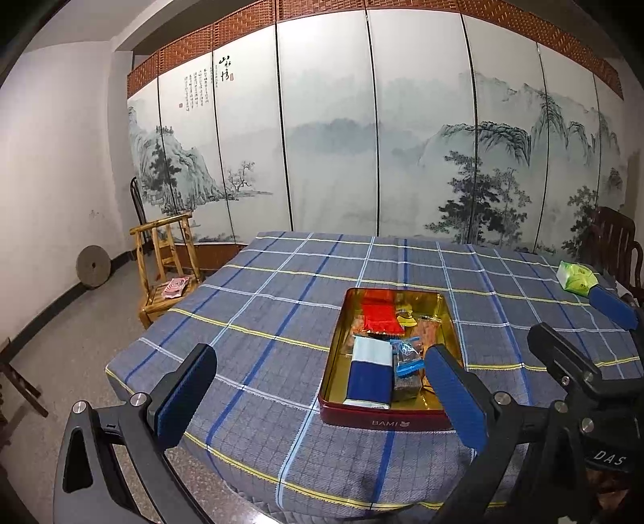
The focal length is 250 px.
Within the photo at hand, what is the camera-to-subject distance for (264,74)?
1.018 meters

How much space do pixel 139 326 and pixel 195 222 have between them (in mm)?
897

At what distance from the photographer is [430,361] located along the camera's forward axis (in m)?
0.103

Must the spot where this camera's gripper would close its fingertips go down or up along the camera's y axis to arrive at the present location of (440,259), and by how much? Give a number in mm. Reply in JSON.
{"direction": "up", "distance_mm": 76}

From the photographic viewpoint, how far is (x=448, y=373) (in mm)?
86

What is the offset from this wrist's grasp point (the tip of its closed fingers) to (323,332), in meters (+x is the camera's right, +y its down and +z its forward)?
(0.005, 0.064, 0.285)

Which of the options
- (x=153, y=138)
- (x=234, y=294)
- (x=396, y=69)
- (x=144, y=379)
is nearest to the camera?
(x=144, y=379)

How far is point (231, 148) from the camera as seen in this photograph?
1.324m

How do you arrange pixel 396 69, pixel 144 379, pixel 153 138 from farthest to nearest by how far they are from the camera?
pixel 153 138 → pixel 396 69 → pixel 144 379

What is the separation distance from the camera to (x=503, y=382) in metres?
0.269

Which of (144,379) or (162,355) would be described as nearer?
(144,379)

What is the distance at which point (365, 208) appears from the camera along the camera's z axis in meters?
1.254

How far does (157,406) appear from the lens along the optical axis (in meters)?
0.060

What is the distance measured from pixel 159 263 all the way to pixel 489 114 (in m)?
1.921

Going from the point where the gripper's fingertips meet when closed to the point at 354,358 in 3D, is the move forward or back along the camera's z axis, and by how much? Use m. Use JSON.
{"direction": "forward", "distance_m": 0.173}

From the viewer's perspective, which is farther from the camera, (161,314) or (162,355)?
(161,314)

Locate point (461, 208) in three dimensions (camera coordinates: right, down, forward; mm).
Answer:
(707, -332, 1074)

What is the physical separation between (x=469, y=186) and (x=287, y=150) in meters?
0.964

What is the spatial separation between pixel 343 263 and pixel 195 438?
0.508 meters

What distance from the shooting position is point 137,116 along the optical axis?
1283mm

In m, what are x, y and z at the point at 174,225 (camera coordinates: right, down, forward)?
(-1.191, -0.400, 1.743)

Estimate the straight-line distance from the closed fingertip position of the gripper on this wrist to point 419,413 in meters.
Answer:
0.178

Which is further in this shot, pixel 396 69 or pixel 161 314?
pixel 161 314

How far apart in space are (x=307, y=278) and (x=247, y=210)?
110.0cm

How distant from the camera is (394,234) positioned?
4.177 feet

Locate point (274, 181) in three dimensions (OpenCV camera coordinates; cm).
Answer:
(-26.4, -53.0, 133.6)

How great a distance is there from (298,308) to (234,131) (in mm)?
1300
